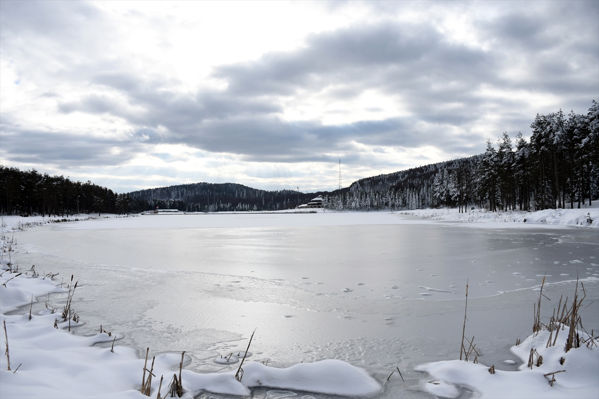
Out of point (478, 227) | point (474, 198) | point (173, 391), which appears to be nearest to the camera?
point (173, 391)

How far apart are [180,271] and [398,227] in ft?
76.0

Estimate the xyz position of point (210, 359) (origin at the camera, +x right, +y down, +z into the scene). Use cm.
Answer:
(-109, 196, 411)

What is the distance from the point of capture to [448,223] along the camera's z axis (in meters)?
34.7

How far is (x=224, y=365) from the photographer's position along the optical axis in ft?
13.0

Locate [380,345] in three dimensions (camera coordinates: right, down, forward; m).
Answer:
(1.09, 1.97, 4.50)

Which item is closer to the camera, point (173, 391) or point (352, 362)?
point (173, 391)

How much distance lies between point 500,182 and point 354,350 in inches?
2348

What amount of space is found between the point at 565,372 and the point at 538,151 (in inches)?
2007

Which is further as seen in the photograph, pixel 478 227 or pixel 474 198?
pixel 474 198

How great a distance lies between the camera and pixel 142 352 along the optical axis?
4270 millimetres

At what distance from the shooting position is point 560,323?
3951 mm

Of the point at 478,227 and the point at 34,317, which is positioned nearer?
the point at 34,317

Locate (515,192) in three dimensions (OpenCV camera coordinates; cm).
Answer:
(3722, -125, 5775)

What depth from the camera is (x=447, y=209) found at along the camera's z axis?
77.6 metres

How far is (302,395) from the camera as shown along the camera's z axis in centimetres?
334

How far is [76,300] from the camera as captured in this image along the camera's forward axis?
22.4ft

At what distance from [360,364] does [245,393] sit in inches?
55.7

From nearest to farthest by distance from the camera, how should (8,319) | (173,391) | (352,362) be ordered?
1. (173,391)
2. (352,362)
3. (8,319)

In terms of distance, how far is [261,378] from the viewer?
3.56m

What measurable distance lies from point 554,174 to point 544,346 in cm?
4593

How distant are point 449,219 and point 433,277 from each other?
40515mm

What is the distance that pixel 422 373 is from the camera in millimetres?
3760
